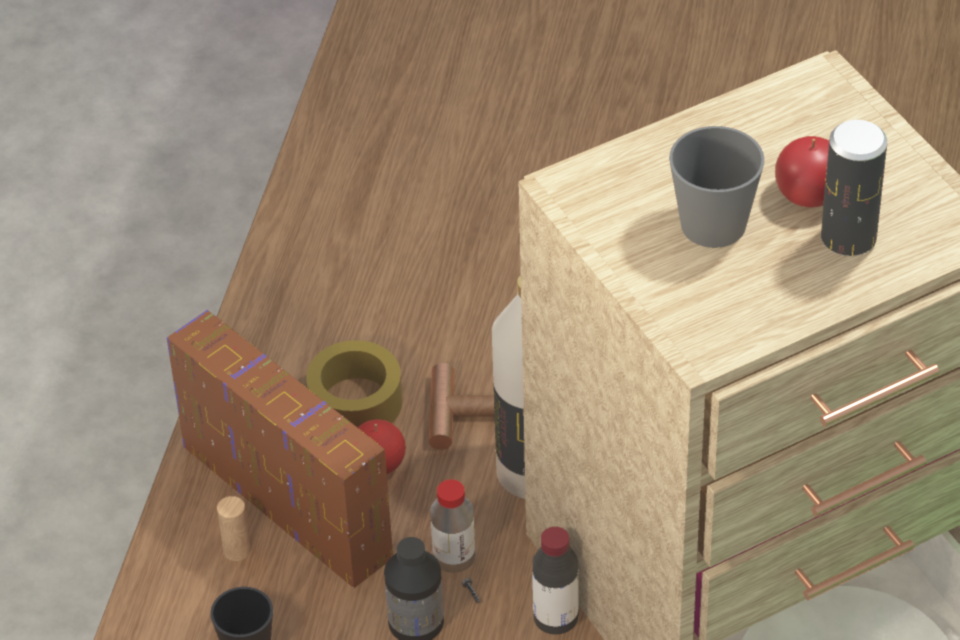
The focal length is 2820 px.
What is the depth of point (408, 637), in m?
3.04
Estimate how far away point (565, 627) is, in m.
3.05
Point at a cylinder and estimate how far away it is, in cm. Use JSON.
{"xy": [233, 528], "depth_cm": 309.4}
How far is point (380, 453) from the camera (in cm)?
299.3
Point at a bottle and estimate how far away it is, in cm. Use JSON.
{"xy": [555, 583], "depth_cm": 299.0}
